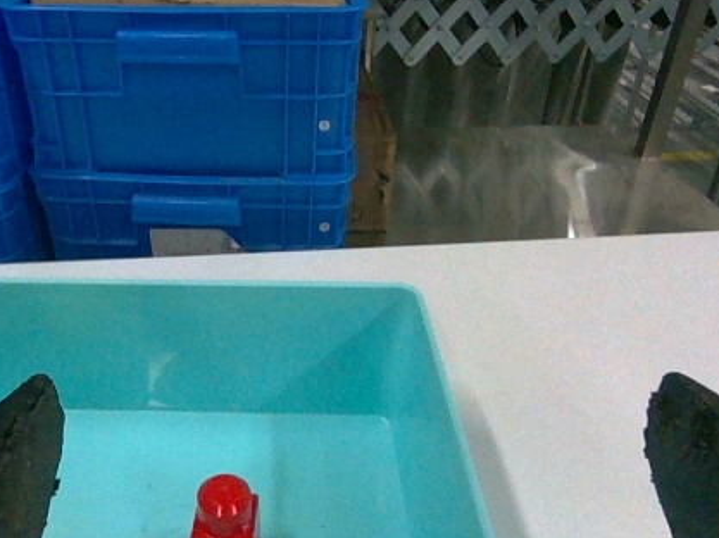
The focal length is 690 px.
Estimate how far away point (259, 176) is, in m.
0.657
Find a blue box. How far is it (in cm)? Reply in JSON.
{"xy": [438, 381], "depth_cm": 33.1}
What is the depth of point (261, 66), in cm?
60.1
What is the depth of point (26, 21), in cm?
58.9
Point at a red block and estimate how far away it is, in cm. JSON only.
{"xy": [226, 531], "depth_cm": 32.6}
